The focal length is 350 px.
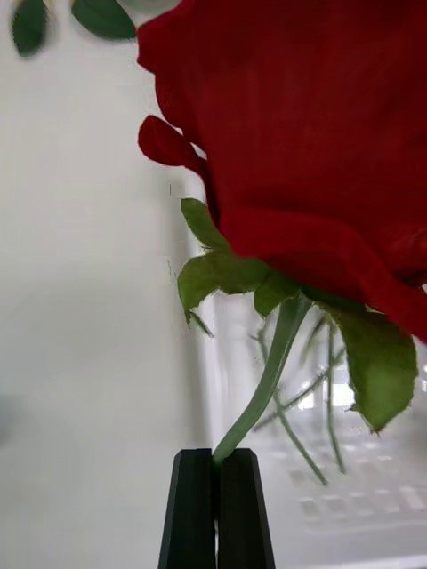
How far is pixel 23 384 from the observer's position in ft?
1.162

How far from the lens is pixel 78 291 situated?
0.337 m

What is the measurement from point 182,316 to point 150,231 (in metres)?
0.089

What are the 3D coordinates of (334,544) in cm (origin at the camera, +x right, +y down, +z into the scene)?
(10.7, 22.2, 29.6)

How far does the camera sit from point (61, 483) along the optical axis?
0.381 m

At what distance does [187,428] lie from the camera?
37.5cm

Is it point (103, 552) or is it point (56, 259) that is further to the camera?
point (103, 552)

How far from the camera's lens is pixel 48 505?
1.267 ft

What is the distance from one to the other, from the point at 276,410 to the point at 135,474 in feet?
0.562

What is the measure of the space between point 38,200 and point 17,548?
1.289ft

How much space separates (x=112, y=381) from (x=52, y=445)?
100 mm

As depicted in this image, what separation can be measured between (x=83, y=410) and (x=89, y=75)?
0.320 m

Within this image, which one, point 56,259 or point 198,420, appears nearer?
point 56,259

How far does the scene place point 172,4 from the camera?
288 millimetres

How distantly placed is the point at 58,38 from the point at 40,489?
1.463 ft

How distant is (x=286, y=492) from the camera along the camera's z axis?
347mm

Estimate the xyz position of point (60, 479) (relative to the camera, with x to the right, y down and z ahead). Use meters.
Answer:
(-0.164, 0.213, 0.380)

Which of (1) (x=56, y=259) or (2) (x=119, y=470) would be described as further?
(2) (x=119, y=470)

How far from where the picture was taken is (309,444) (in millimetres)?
378

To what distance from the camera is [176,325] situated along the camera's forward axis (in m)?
0.349

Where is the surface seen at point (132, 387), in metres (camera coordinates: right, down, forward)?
(-0.079, 0.105, 0.361)
